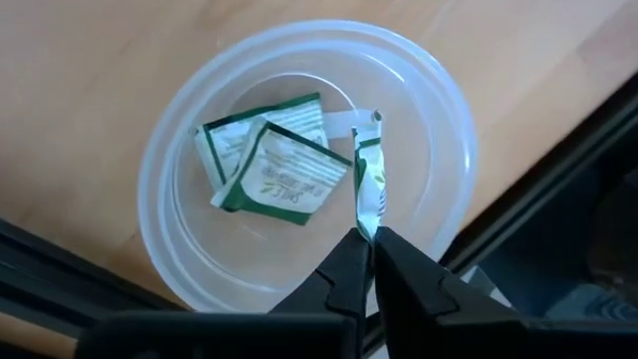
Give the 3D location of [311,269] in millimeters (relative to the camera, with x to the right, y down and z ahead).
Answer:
(-4, 47, 180)

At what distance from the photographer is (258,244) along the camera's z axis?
16.6 cm

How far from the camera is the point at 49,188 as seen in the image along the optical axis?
13.4 centimetres

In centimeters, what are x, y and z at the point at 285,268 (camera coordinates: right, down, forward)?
(-1.7, 4.5, 17.6)

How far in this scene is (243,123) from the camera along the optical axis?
0.130 meters

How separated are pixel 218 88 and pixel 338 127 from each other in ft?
0.172

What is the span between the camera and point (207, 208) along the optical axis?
153 millimetres

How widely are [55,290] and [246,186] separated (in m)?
0.081

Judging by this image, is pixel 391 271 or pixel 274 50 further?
pixel 274 50

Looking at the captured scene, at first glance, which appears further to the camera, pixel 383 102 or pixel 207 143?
pixel 383 102

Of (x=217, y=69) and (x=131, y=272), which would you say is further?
(x=131, y=272)

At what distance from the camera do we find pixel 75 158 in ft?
0.434

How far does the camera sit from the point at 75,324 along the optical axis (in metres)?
0.133

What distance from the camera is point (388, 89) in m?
0.154

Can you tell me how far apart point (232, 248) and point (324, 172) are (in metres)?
0.058

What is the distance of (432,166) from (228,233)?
0.107 metres

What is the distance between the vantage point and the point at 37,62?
0.117 metres
